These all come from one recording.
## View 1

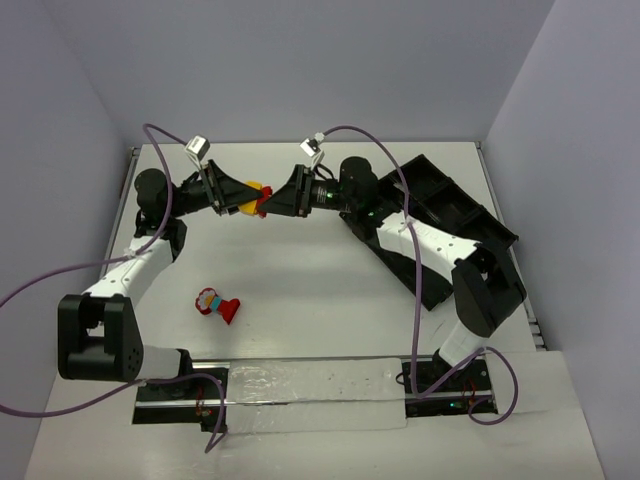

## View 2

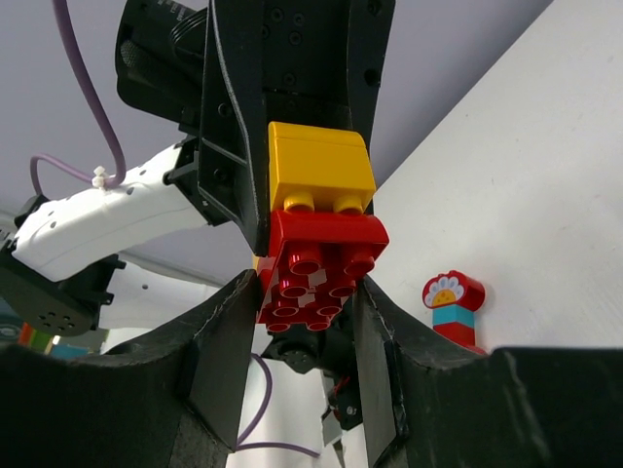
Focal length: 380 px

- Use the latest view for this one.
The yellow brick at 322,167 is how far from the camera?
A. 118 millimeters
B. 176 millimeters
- A. 118 millimeters
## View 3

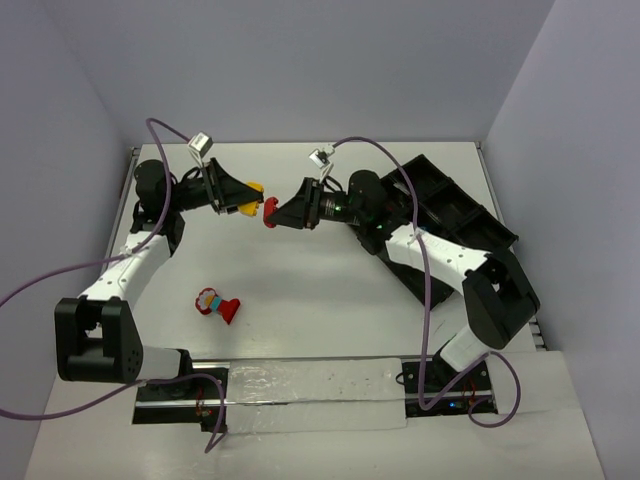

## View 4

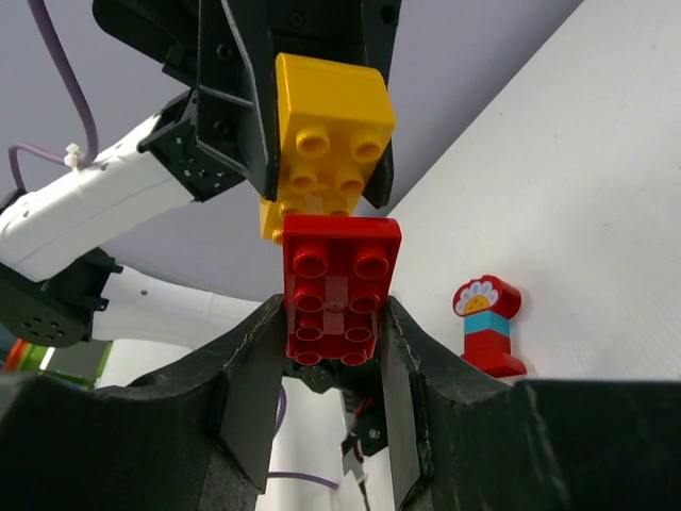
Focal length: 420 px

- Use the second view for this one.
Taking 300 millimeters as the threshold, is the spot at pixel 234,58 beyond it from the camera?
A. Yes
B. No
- B. No
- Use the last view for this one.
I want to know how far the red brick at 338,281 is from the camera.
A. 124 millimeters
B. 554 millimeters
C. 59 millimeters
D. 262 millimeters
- A. 124 millimeters
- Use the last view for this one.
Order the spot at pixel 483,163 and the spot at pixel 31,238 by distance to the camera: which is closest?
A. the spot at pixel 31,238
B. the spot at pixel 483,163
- A. the spot at pixel 31,238
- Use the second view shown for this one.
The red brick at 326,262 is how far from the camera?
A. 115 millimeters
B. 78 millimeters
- A. 115 millimeters
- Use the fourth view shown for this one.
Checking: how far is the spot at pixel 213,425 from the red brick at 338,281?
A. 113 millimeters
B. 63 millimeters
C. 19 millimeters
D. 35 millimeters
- B. 63 millimeters
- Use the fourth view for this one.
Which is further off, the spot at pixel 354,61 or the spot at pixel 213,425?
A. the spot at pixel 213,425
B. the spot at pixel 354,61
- B. the spot at pixel 354,61
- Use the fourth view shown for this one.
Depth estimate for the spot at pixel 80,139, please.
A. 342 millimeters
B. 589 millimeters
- B. 589 millimeters
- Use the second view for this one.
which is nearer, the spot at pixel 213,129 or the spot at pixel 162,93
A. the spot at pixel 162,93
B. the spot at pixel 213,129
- B. the spot at pixel 213,129
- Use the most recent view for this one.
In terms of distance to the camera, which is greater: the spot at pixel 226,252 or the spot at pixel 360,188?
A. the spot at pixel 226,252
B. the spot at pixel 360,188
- A. the spot at pixel 226,252
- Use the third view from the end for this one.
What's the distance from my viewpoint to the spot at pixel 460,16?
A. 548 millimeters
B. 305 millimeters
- A. 548 millimeters
